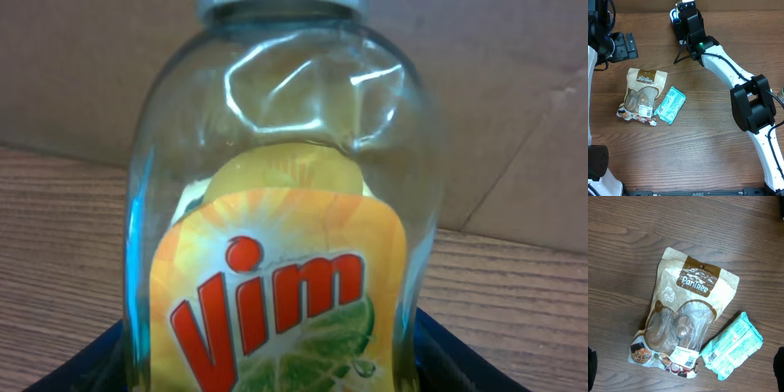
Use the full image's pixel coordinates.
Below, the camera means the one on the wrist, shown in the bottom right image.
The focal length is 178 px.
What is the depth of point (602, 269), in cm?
33.5
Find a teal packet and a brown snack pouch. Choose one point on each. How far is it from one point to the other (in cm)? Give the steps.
Teal packet: at (732, 346), depth: about 34.2 cm
Brown snack pouch: at (686, 313), depth: about 33.3 cm
Difference across the image: about 10.9 cm
Depth difference = 34.2 - 33.3 = 0.9 cm
Total distance = sqrt(difference across the image^2 + depth difference^2) = sqrt(10.9^2 + 0.9^2) = 10.9 cm
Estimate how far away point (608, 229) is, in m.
0.329
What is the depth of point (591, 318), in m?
0.343
